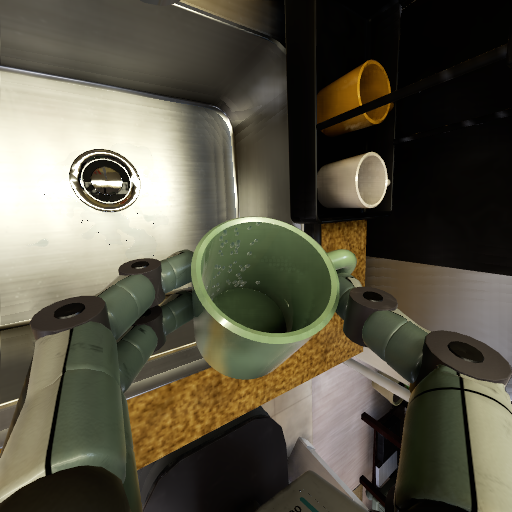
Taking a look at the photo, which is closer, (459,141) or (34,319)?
(34,319)

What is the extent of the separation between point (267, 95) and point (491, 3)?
288 millimetres

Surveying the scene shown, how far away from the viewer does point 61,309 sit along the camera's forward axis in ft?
0.229

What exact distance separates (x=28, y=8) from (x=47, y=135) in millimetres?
138

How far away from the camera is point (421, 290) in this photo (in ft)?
1.370

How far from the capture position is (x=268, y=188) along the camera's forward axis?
40.8cm

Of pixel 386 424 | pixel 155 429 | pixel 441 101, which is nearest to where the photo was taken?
pixel 155 429

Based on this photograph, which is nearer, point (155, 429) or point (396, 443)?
point (155, 429)

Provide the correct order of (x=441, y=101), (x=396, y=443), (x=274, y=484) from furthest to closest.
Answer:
(x=396, y=443)
(x=274, y=484)
(x=441, y=101)

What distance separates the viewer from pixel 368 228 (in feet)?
1.594

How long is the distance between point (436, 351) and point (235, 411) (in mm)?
335

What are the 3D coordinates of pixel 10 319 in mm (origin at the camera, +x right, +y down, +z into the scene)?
(-331, 85, 334)

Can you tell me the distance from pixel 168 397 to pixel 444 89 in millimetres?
550

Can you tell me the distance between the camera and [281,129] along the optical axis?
36.5 centimetres

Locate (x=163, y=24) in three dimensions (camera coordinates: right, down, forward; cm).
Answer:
(-9.8, -24.4, 26.2)

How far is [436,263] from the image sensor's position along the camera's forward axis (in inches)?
15.49

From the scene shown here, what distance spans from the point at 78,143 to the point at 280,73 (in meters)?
0.297

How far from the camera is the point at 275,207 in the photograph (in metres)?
0.400

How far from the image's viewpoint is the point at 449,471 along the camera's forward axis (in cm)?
4.4

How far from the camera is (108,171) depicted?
0.369 m

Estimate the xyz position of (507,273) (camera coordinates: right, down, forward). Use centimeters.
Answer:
(32.9, 2.3, 32.5)

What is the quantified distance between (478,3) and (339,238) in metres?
0.337

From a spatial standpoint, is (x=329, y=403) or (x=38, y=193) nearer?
(x=38, y=193)
